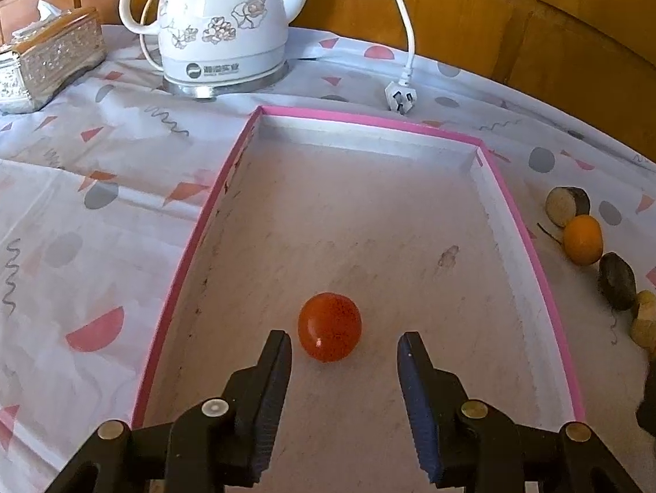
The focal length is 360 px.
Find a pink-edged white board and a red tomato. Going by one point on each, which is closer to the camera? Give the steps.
Pink-edged white board: pixel (401, 220), depth ≈ 23.3 cm
Red tomato: pixel (331, 319), depth ≈ 15.1 cm
Compare the depths: 15.1 < 23.3
Closer: red tomato
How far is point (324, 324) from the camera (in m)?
0.150
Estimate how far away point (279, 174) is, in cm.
24.8
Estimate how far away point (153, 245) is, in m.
0.197
